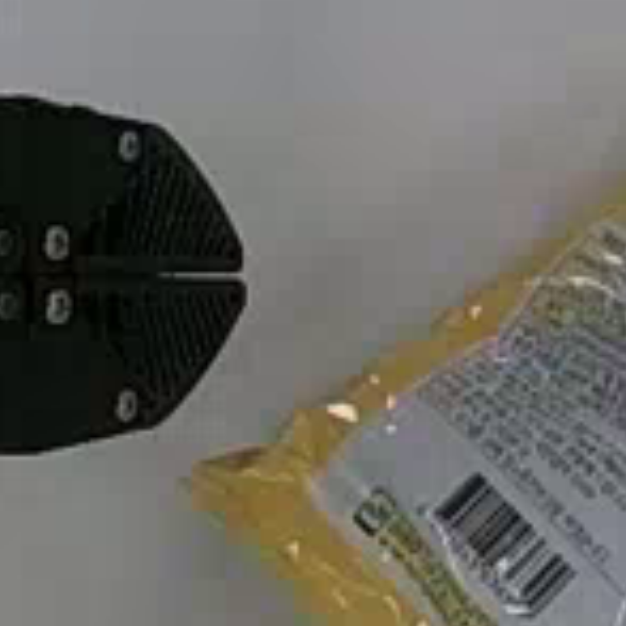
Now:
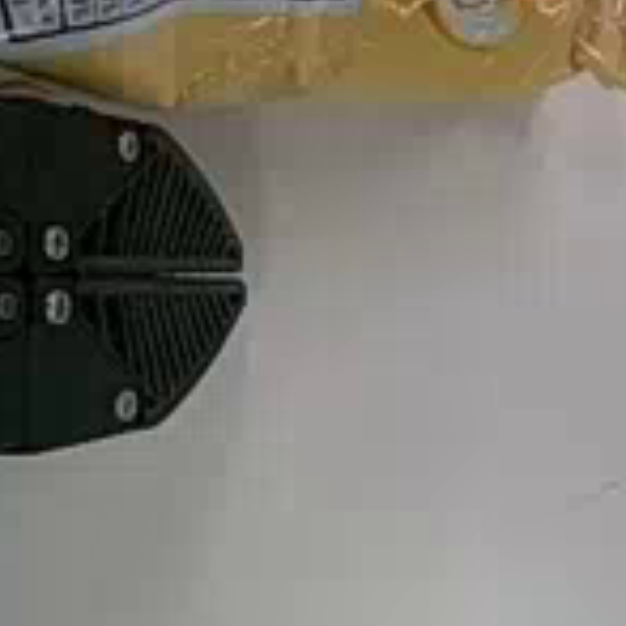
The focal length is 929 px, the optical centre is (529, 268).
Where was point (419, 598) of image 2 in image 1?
out of view
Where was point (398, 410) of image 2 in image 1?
out of view
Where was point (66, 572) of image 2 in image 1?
out of view
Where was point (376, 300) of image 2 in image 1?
out of view
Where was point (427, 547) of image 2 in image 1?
out of view
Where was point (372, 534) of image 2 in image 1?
out of view
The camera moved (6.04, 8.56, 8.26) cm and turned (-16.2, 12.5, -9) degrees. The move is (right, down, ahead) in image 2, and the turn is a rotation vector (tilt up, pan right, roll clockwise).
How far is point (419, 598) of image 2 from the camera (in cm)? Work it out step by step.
In image 1: out of view, so can't triangulate
Depth ≈ 23.9 cm
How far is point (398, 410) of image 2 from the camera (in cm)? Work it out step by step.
In image 1: out of view, so can't triangulate
Depth ≈ 24.1 cm
